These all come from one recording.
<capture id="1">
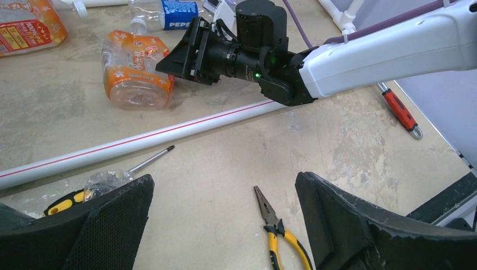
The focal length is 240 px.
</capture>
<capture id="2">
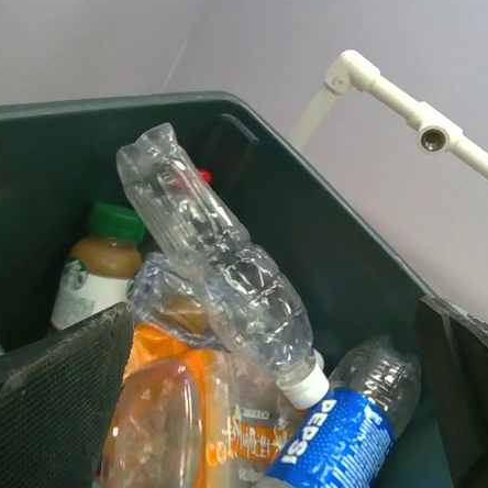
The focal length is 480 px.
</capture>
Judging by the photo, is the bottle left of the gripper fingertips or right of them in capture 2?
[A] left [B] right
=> B
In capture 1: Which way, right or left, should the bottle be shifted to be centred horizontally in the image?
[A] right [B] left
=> A
